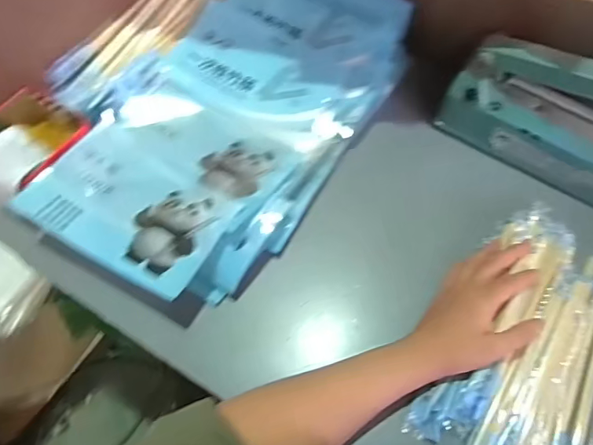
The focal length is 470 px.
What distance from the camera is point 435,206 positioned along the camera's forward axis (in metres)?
0.665

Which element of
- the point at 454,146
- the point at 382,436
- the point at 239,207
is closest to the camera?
the point at 382,436

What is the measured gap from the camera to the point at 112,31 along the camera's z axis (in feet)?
2.007

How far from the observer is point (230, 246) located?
0.495 metres

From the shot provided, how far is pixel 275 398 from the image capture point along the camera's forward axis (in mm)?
384

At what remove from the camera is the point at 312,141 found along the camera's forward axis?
54.6 cm

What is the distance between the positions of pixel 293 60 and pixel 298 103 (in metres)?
0.058

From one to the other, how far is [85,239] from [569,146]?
0.519 meters

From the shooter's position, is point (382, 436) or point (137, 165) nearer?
point (382, 436)

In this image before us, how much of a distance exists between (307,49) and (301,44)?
0.010 m

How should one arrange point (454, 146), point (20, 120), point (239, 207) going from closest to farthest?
point (239, 207) < point (20, 120) < point (454, 146)

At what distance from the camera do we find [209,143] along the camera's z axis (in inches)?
21.45

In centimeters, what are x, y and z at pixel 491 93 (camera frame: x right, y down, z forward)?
(22.3, -14.8, 52.4)

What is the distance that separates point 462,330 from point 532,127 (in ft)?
0.845

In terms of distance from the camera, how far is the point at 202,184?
513 mm

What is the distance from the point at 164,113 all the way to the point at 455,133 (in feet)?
1.151

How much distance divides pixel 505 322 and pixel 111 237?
398 mm

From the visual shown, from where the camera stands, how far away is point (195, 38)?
606mm

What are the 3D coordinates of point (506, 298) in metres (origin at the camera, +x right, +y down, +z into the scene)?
(0.211, 0.076, 0.447)

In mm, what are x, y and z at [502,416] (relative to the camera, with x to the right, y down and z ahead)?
(189, 179, 404)

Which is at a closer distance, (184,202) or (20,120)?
(184,202)

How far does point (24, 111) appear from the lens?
554 millimetres
